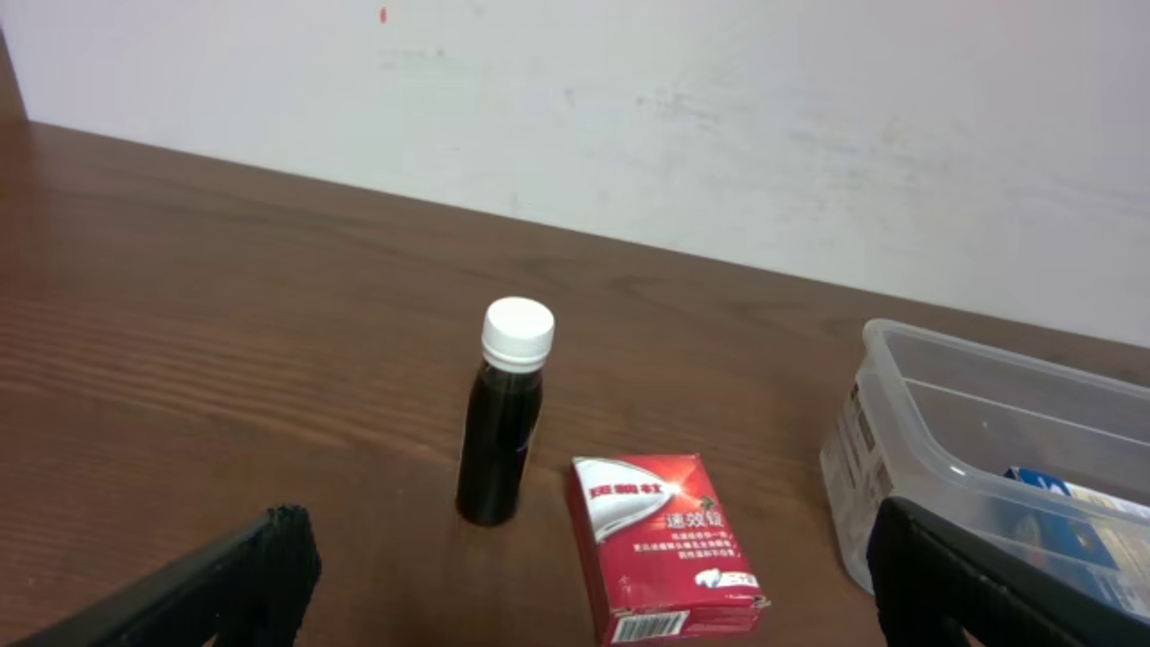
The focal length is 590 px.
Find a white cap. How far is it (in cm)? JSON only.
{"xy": [521, 322], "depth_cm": 23.9}
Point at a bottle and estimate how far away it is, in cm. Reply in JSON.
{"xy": [505, 403], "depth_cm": 25.0}
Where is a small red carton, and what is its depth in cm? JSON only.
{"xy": [672, 584], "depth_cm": 24.4}
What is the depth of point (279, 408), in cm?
32.6
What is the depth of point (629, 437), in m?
0.369
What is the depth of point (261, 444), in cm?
30.4
